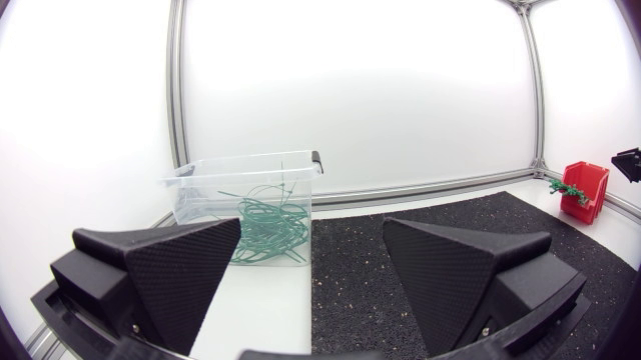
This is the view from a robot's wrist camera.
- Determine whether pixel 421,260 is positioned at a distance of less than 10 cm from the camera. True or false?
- true
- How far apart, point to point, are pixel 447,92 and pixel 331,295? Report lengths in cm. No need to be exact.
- That's roughly 65 cm.
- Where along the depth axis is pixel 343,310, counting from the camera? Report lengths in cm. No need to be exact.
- Approximately 24 cm.
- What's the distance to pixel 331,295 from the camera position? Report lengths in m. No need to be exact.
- About 0.27 m.
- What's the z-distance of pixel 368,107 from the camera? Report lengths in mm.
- Around 600 mm.
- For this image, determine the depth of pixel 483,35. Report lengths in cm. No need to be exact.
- Depth: 54 cm.
